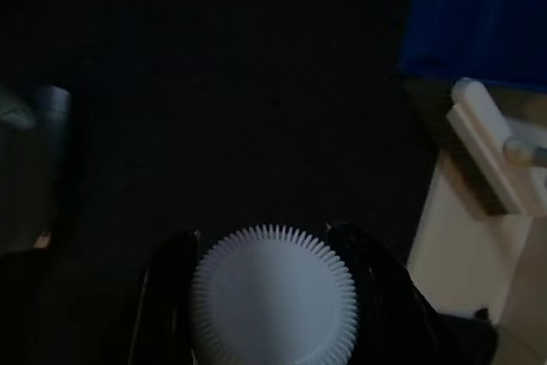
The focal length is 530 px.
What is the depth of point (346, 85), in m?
0.626
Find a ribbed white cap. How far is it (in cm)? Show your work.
Pixel: (275, 320)
Endpoints: (192, 318), (355, 318)
Size in pixels = 355 - 192 = 163 px
True size: about 2.4 cm
Distance = focal length * true size / size in pixels = 530 * 2.4 / 163 = 7.8 cm
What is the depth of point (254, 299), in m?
0.078
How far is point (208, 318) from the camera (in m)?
0.078
